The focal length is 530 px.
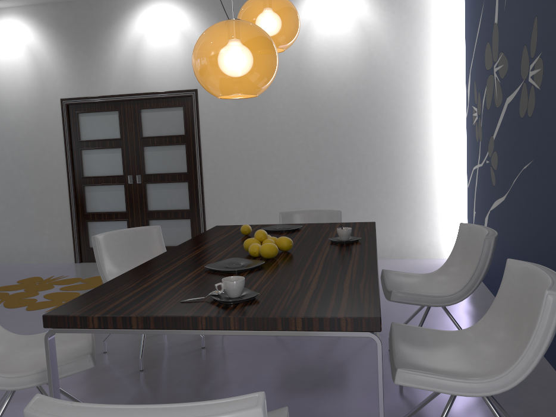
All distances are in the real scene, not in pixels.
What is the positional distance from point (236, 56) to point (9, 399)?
168cm

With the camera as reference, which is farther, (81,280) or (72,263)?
(72,263)

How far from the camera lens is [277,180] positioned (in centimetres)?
614

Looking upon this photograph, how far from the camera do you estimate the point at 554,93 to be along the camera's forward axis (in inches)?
110

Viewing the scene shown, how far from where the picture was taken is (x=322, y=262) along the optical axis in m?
2.38

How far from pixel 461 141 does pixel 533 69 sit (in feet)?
8.64

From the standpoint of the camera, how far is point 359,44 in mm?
5802

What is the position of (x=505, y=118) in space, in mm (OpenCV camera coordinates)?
(1663, -657, 3830)

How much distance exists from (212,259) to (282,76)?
386cm

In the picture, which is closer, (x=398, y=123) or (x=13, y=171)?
(x=398, y=123)

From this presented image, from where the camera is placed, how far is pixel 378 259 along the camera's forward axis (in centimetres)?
602

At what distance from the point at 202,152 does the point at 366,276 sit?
4.45m

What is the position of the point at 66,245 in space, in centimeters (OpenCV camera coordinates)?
(-268, 47, 670)

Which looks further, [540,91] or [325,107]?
[325,107]

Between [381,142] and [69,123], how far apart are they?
3.80 meters

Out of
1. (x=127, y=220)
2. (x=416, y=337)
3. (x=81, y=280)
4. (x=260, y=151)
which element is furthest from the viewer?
(x=127, y=220)

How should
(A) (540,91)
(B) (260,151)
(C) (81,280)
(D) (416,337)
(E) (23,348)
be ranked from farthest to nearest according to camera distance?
(B) (260,151) → (C) (81,280) → (A) (540,91) → (E) (23,348) → (D) (416,337)

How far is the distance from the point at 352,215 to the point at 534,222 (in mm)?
2902

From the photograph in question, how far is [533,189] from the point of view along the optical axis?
127 inches

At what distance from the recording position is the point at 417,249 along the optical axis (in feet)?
19.5

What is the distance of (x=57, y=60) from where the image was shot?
6.44m

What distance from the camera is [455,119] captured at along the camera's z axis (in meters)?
5.72

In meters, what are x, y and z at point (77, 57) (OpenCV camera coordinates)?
(-2.43, -1.83, 6.39)
